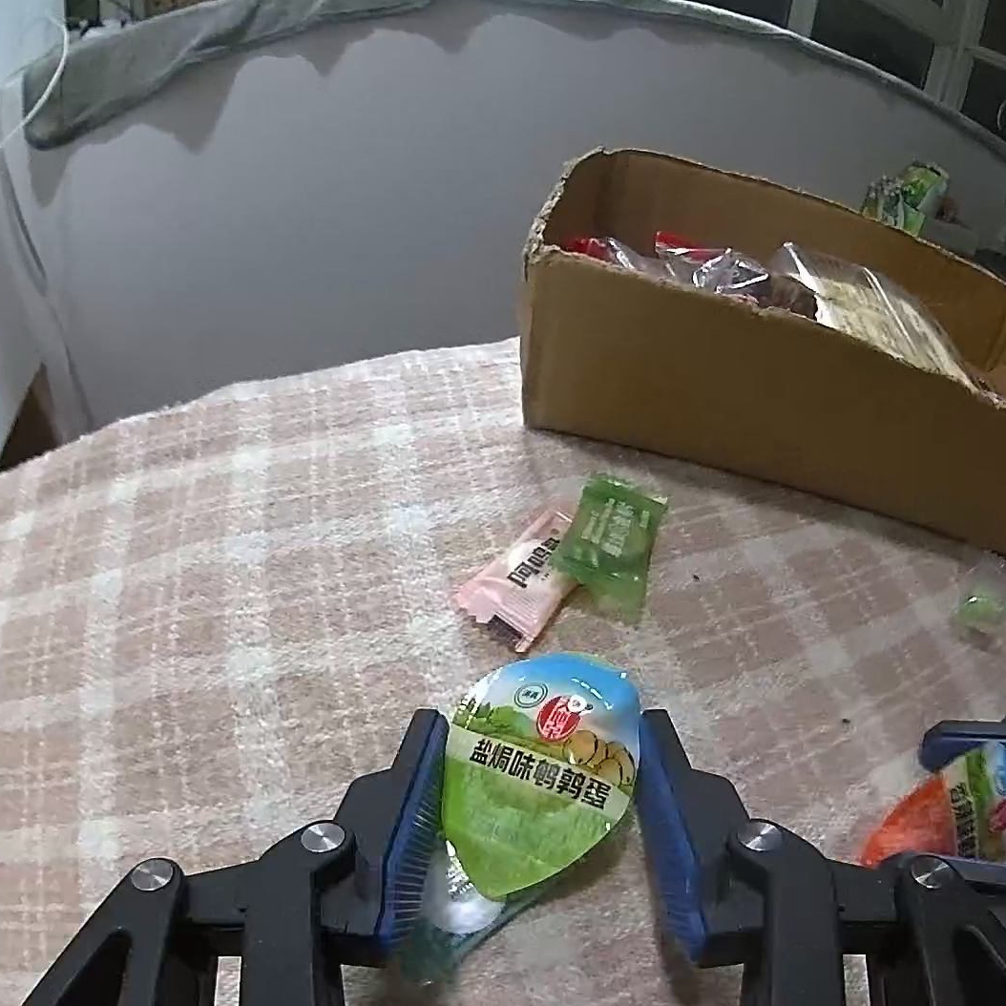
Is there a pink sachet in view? yes
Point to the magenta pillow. can't see any magenta pillow
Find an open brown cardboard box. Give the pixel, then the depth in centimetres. column 789, row 416, 15.8 cm
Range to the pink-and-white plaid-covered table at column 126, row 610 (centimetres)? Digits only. 13.5
